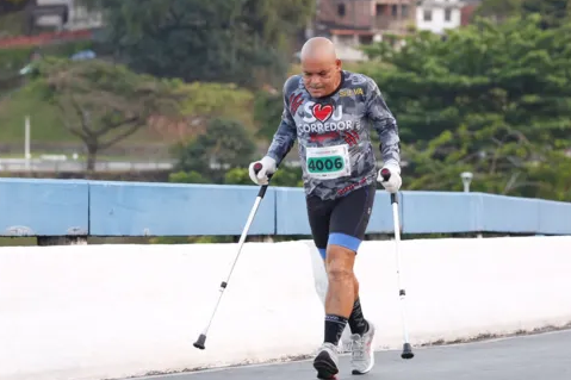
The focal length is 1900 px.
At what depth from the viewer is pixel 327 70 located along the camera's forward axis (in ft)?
35.0

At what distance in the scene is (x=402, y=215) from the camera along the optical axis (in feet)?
64.0

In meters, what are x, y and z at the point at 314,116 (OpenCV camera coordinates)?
(0.16, -0.42, 10.81)

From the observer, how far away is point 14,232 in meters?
13.2

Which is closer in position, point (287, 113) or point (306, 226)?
point (287, 113)

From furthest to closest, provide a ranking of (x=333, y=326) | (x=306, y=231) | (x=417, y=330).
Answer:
(x=306, y=231) > (x=417, y=330) > (x=333, y=326)

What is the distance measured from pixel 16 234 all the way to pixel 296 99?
9.97 feet

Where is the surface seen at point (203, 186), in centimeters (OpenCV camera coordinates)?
(-69, -3, 1594)

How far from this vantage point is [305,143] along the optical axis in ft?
35.7

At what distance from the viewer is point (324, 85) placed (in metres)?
10.7

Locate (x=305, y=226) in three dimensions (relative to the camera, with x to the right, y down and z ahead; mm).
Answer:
(179, 326, 16718)

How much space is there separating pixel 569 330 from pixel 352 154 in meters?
5.68

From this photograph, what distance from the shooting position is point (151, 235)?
15091 mm

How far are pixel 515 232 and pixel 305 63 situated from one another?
13.1 metres

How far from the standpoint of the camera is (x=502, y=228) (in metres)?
22.1

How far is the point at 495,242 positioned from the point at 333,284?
16.8 ft

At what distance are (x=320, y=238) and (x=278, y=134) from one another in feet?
2.25

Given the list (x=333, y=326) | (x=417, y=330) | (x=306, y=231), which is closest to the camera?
(x=333, y=326)

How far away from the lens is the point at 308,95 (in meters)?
10.9

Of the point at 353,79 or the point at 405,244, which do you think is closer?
the point at 353,79

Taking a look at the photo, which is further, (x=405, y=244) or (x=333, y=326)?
(x=405, y=244)

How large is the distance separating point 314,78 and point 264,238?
230 inches

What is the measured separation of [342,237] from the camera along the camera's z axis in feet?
35.5
